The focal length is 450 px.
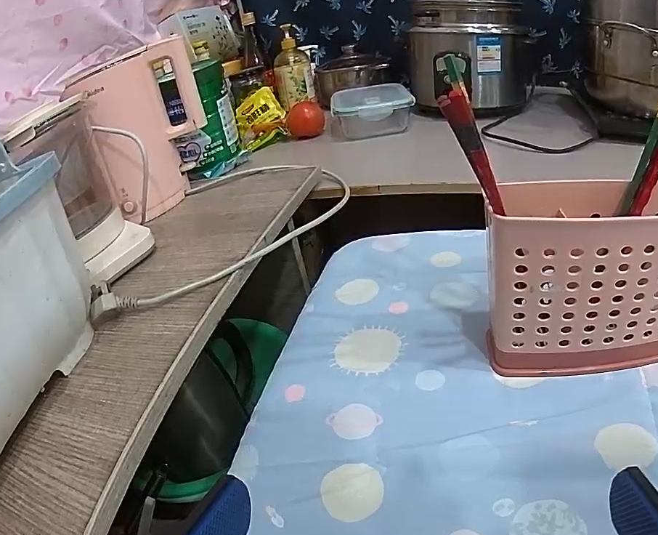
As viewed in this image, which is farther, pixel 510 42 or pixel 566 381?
pixel 510 42

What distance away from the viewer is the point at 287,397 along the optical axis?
0.375 m

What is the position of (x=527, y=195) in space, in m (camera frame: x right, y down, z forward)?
(0.146, -0.059, 0.311)

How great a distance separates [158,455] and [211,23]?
38.83 inches

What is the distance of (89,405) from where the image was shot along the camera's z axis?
324mm

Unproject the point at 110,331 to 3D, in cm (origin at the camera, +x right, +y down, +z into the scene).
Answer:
(-22.0, 5.3, 40.4)

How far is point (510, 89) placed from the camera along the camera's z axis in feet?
2.555

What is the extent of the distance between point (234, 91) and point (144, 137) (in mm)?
390

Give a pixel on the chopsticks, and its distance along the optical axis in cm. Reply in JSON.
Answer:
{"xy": [470, 145], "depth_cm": 23.6}

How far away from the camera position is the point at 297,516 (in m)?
0.276

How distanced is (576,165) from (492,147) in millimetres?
141

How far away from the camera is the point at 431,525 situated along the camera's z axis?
0.807ft

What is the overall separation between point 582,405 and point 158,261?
462mm

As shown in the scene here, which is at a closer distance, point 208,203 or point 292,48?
point 208,203

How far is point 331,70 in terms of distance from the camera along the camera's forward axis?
3.209ft

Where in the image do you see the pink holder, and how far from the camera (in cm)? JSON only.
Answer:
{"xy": [596, 301], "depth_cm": 28.2}

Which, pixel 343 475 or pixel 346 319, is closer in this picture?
pixel 343 475

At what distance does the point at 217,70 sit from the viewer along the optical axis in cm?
70.7

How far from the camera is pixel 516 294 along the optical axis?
296mm
